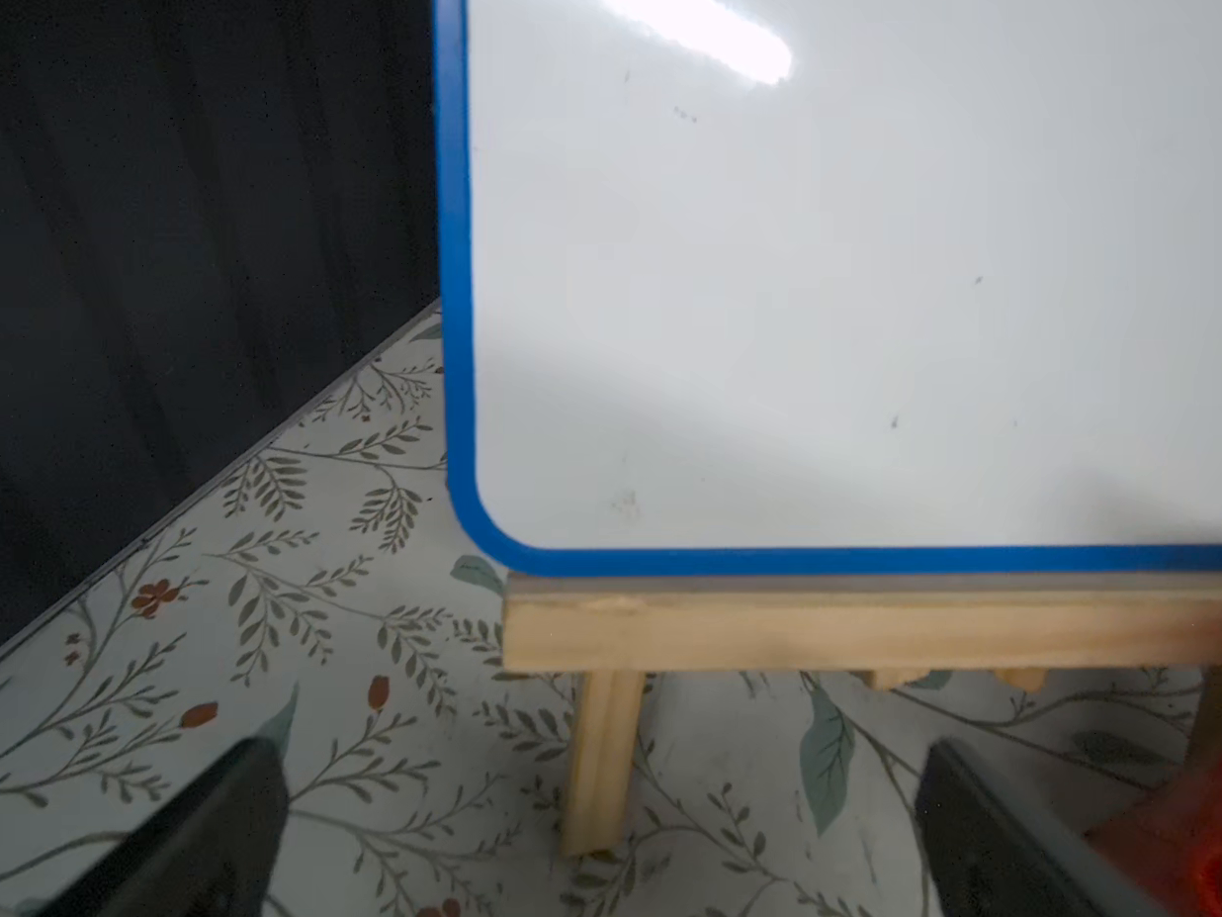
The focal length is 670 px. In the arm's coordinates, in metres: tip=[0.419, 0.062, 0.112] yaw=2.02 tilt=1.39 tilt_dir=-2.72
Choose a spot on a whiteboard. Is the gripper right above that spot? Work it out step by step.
Whiteboard: pixel (985, 212)
Going straight down, the gripper lands: below the picture
Offset right in the picture ≈ 0.069 m
Offset up in the picture ≈ 0.074 m
Picture right, in the arm's axes = (cos(yaw), sin(yaw)) = (cos(2.02), sin(2.02)) = (-0.434, 0.901)
Picture up, in the arm's axes = (-sin(yaw), cos(yaw)) = (-0.901, -0.434)
Move = offset right * picture right + offset up * picture up = 0.069 * (-0.434, 0.901) + 0.074 * (-0.901, -0.434) = (-0.097, 0.030) m
New position = tip + move = (0.419, 0.062) + (-0.097, 0.030) = (0.322, 0.092) m
Length of the move = sqrt((-0.097)^2 + 0.030^2) = 0.102 m
Lined up (within 0.02 m)? 0.102 >= 0.02, so no
